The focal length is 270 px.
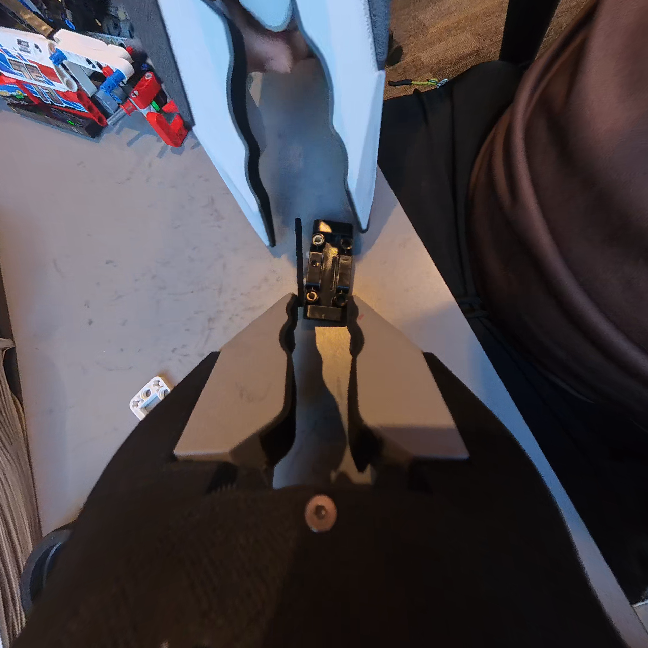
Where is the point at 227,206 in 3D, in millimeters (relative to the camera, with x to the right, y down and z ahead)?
(-65, -79, 183)

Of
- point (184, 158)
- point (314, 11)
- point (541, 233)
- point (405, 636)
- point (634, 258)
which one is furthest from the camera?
point (184, 158)

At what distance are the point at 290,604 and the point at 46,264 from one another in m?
0.261

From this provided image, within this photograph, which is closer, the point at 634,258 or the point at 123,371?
the point at 634,258

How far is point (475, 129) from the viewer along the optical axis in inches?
9.78

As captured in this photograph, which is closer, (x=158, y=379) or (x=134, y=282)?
(x=158, y=379)

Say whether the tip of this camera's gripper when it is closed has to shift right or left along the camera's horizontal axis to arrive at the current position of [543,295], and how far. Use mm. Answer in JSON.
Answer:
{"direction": "right", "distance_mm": 143}

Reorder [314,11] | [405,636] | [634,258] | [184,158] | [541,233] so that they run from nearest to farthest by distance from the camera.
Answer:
[405,636] → [314,11] → [634,258] → [541,233] → [184,158]

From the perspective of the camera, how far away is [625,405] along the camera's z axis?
0.177 metres

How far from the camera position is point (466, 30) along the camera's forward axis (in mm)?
1025

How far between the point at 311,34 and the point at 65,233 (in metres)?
0.212

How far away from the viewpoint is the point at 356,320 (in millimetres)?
110

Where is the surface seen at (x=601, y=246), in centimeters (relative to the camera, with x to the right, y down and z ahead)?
(14.4, -4.0, 14.1)

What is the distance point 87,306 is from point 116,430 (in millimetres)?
85

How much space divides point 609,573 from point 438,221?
0.242 metres

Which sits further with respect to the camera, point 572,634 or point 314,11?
point 314,11

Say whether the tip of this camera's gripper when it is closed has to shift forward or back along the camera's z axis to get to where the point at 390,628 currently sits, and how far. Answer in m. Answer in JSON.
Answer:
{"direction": "back", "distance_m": 0.114}

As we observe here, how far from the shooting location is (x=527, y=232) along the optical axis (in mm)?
172

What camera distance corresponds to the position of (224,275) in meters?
0.171

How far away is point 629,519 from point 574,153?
238mm

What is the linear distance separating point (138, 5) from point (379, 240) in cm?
13.9

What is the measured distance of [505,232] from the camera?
7.71 inches

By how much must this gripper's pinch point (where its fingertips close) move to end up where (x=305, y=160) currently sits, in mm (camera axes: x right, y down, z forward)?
(-12, -95, 30)

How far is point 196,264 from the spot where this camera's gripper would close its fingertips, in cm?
8.9

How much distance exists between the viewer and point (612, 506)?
0.185m

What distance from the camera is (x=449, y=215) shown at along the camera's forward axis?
252 mm

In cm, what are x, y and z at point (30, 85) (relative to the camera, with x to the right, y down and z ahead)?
(-22.3, -18.1, 20.6)
